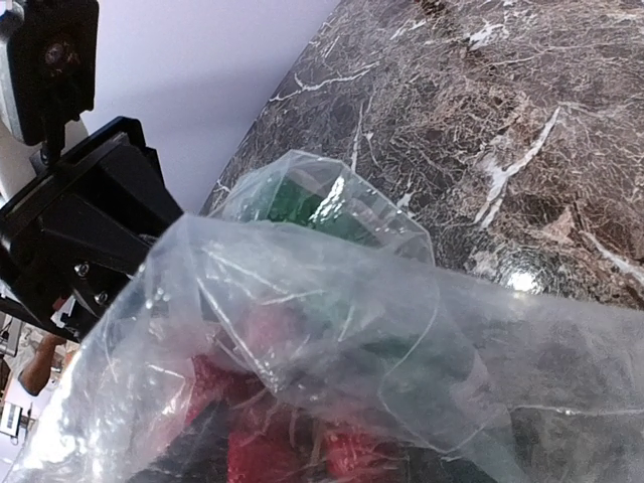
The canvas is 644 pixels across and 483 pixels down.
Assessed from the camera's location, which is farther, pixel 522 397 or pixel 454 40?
pixel 454 40

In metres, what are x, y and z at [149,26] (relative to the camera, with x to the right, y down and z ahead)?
(-0.272, -0.359, 0.453)

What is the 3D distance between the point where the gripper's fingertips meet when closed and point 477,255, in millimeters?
95

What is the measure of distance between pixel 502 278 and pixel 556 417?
0.058 m

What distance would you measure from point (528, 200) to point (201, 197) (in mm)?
586

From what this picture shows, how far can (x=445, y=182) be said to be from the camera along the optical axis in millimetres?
168

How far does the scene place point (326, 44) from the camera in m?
0.426

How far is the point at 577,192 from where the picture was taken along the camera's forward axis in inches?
4.19

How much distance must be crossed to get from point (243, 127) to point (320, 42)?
0.676 ft

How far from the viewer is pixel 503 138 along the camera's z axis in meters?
0.145

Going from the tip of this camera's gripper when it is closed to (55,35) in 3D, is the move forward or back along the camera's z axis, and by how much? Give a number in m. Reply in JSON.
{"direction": "back", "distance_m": 0.023}

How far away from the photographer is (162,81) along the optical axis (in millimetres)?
502

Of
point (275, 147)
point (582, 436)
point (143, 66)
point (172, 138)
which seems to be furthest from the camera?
point (172, 138)

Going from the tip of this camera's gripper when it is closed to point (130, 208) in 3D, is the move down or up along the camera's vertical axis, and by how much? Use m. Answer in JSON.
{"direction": "up", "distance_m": 0.065}

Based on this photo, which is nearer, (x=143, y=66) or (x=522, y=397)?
(x=522, y=397)

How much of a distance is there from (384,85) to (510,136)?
0.141 meters

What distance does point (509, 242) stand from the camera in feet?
0.413

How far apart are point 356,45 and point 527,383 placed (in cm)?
36.3

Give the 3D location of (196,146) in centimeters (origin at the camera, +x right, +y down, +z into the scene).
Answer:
(-20.6, -17.0, 57.3)

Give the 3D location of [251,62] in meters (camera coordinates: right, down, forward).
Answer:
(-0.105, -0.306, 0.529)

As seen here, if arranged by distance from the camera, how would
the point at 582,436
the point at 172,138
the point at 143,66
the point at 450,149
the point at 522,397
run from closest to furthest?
the point at 582,436 < the point at 522,397 < the point at 450,149 < the point at 143,66 < the point at 172,138

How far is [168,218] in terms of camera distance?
12.1cm

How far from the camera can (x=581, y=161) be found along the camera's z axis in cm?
10.8

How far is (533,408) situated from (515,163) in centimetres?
10.4

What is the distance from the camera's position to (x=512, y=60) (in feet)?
0.507

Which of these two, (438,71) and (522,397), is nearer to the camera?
(522,397)

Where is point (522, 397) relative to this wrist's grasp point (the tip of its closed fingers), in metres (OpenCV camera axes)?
(0.072, 0.002, 0.002)
